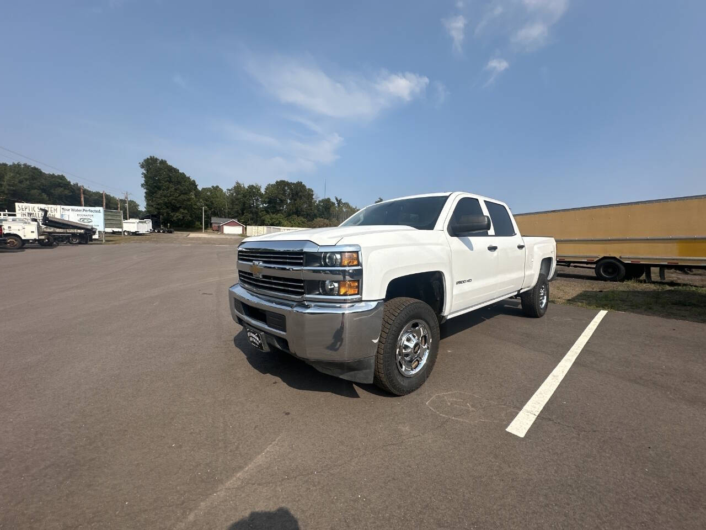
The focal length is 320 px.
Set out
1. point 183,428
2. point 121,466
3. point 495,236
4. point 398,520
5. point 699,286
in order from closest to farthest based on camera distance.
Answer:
point 398,520 < point 121,466 < point 183,428 < point 495,236 < point 699,286

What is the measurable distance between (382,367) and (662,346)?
415 centimetres

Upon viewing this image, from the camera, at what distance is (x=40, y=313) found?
546 centimetres

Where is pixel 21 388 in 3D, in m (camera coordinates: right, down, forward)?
(-3.04, 1.13, 2.91)

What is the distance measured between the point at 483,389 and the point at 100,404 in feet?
11.1

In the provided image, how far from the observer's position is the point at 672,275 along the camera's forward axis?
12.5 m

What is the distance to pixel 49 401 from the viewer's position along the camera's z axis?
2.69m

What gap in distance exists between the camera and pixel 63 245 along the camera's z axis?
2561 centimetres

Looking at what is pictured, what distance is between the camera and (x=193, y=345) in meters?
4.04

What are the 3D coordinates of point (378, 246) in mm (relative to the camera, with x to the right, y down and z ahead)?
(202, -149, 2545)

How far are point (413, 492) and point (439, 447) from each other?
17.4 inches

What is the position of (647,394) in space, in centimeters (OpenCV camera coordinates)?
(271, 119, 291)

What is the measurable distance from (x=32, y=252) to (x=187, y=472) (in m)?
24.5

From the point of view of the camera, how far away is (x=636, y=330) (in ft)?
15.9

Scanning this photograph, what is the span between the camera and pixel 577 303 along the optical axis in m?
6.93

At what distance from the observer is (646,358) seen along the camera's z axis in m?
3.76

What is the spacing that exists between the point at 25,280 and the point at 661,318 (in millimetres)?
15116

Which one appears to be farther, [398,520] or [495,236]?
[495,236]

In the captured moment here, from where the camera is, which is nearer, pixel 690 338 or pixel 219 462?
pixel 219 462

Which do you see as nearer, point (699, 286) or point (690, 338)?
point (690, 338)

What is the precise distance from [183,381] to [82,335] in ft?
8.09

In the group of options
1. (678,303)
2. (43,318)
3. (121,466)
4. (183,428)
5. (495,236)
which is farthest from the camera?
(678,303)

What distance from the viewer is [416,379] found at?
288 centimetres
